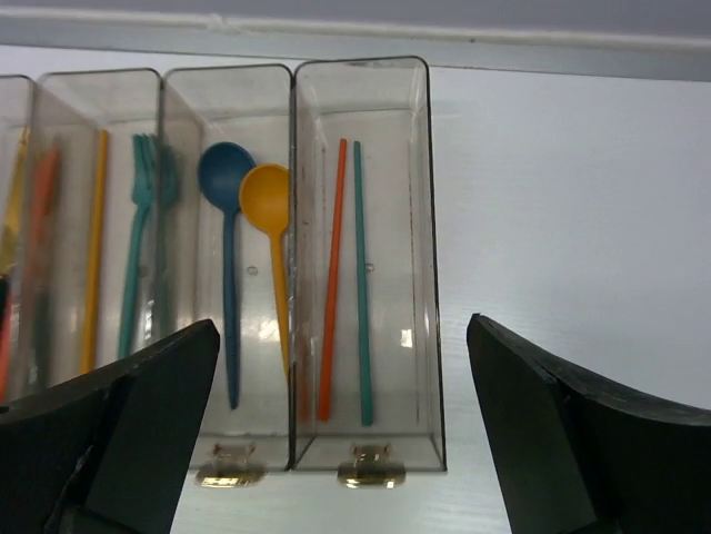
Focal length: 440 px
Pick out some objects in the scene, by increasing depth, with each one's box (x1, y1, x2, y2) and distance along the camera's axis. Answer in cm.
1. clear plastic bin: [16, 69, 160, 394]; 29.2 cm
2. yellow spoon: [239, 164, 289, 377]; 29.5 cm
3. yellow stick: [80, 130, 108, 374]; 29.7 cm
4. blue spoon: [198, 142, 256, 409]; 29.8 cm
5. clear plastic bin: [157, 65, 292, 472]; 30.4 cm
6. teal fork: [118, 135, 156, 359]; 30.6 cm
7. clear plastic bin: [293, 58, 445, 485]; 30.8 cm
8. clear plastic bin: [0, 76, 34, 403]; 32.7 cm

